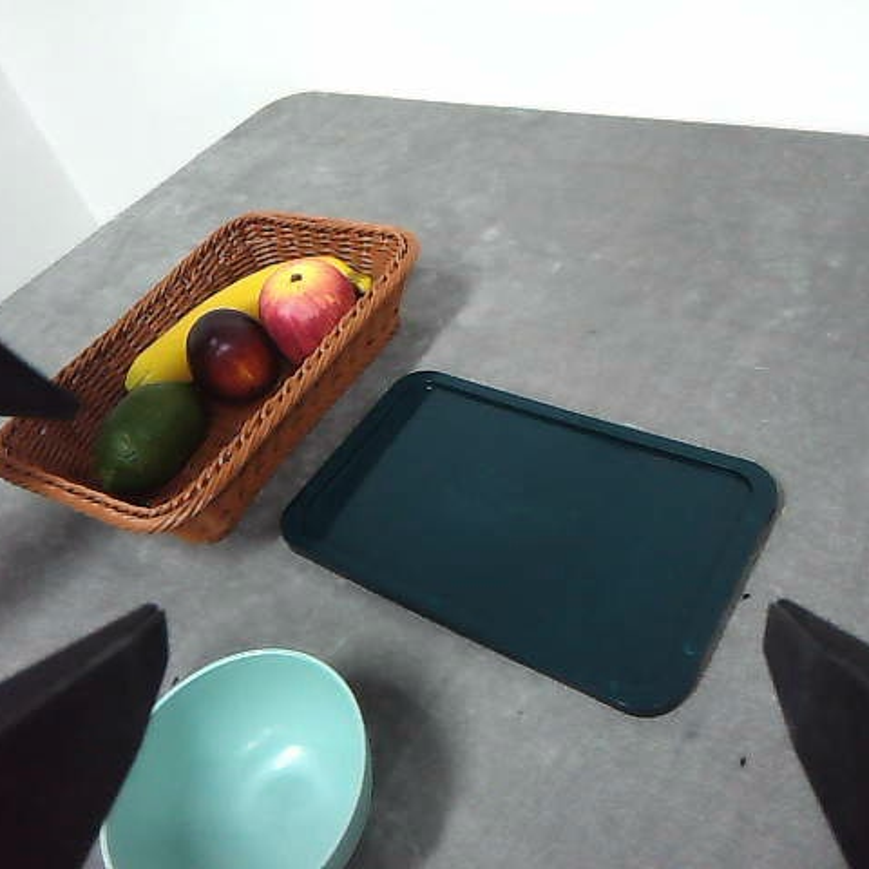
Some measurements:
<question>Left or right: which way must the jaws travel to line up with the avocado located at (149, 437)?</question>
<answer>Left</answer>
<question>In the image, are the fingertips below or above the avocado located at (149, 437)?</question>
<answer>Below</answer>
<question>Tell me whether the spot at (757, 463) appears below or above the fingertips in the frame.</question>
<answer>Above</answer>
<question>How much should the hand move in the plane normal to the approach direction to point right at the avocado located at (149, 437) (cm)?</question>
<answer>Left 20.1 cm, down 11.9 cm</answer>
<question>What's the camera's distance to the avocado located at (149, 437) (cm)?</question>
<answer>51.9 cm</answer>
